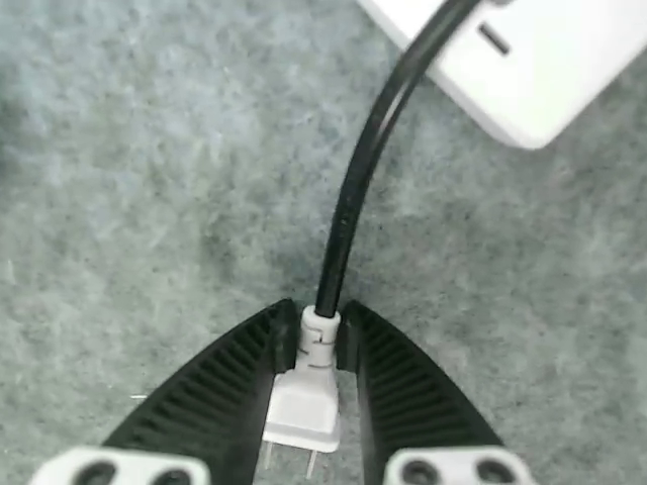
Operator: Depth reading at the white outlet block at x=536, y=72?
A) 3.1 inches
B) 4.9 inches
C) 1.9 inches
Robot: A
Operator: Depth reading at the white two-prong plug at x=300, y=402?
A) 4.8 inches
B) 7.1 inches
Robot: A
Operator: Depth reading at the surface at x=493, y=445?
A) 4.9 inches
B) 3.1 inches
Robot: B
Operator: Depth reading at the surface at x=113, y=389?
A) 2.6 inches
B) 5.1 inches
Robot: B
